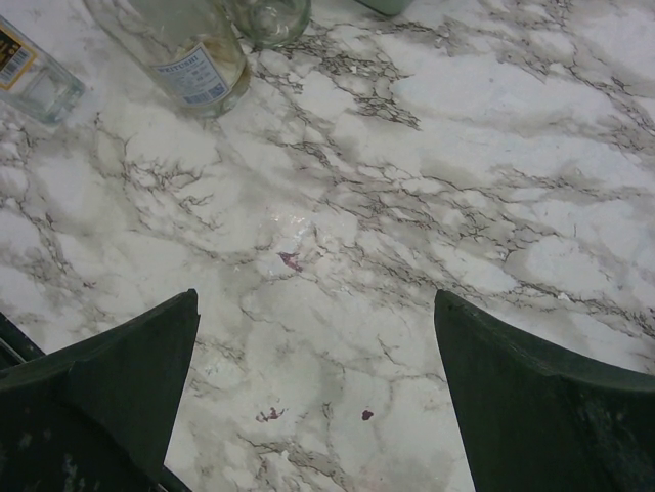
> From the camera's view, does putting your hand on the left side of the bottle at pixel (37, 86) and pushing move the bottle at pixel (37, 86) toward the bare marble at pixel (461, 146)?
yes
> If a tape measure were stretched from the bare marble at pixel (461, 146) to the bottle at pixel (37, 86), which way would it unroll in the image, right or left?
left
